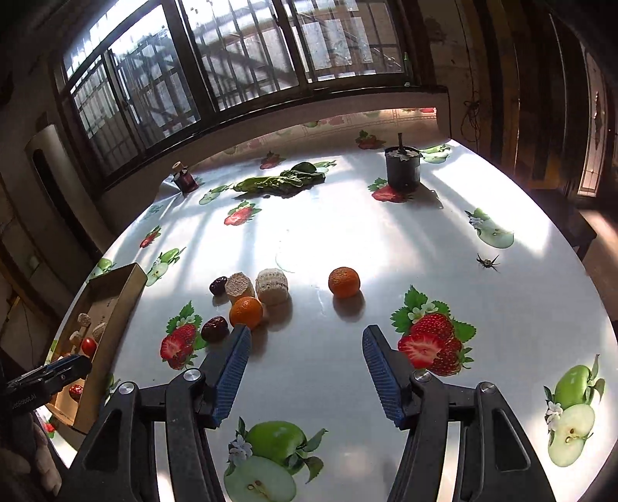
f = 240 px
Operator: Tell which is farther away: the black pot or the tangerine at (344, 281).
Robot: the black pot
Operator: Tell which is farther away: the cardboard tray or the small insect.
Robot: the cardboard tray
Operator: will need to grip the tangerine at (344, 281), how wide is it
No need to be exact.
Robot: 30 millimeters
